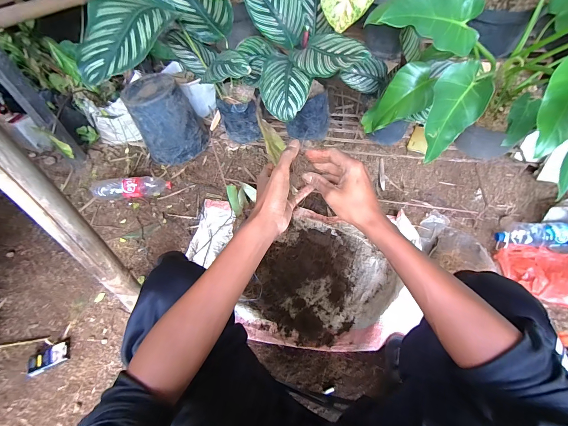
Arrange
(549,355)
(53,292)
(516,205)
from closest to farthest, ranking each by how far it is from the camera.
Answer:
1. (549,355)
2. (53,292)
3. (516,205)

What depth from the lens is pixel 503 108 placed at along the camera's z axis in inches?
28.77

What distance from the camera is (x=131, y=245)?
1.08 m

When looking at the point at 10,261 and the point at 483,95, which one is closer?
the point at 483,95

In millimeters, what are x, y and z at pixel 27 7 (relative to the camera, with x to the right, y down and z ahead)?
(-1002, -800, 1073)

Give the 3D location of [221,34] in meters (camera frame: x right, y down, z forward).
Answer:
(-0.168, -0.480, 0.738)

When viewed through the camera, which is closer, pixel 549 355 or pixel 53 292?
pixel 549 355

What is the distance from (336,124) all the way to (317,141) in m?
0.16

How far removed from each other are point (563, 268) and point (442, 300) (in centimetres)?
93.5

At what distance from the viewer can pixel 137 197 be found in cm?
124.6

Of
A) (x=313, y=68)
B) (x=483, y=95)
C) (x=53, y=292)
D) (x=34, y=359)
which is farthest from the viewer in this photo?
(x=53, y=292)

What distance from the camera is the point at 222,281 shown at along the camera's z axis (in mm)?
346

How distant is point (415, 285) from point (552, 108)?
442 mm

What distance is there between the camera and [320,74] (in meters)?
0.62

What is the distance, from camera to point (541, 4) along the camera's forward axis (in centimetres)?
61.2

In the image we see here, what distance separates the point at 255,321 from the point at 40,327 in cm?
68.8

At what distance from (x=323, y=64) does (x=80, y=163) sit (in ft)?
4.34

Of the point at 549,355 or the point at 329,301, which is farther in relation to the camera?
the point at 329,301

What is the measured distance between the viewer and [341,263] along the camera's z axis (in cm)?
96.5

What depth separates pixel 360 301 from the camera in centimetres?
87.2

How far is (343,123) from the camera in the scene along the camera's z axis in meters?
1.47

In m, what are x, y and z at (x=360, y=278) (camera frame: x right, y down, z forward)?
(0.258, 0.221, 0.922)

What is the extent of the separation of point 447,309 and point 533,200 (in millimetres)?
1126
